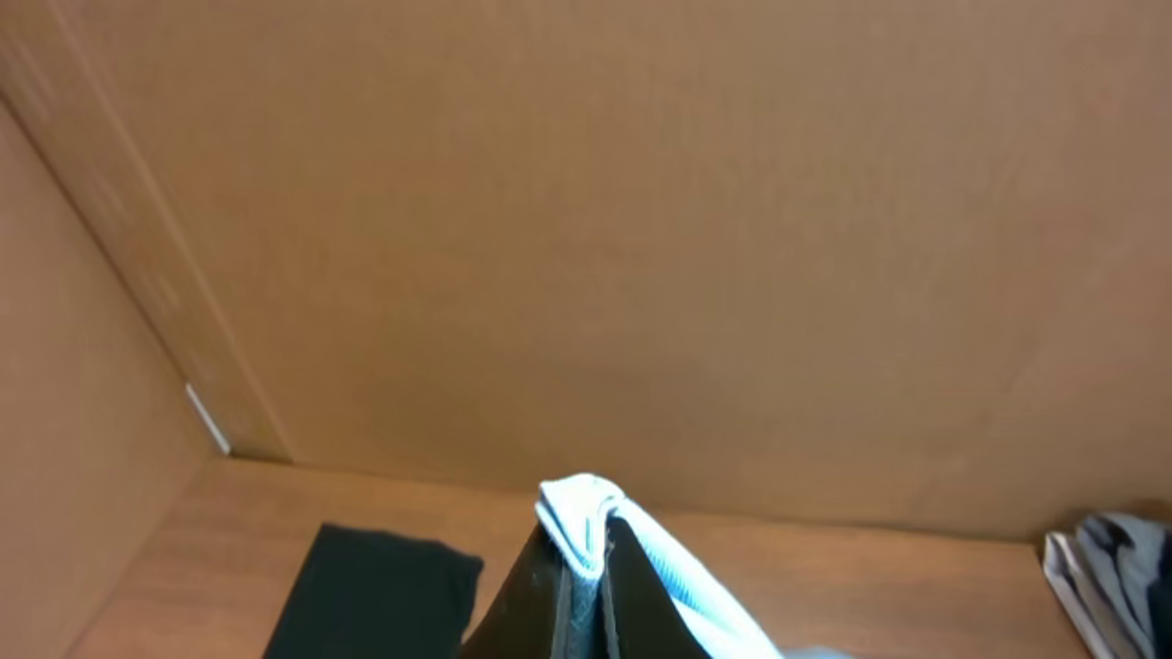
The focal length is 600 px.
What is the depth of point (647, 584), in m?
0.069
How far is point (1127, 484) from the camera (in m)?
0.682
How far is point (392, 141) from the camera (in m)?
0.454
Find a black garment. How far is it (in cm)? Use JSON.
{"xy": [379, 603], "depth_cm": 64.9}
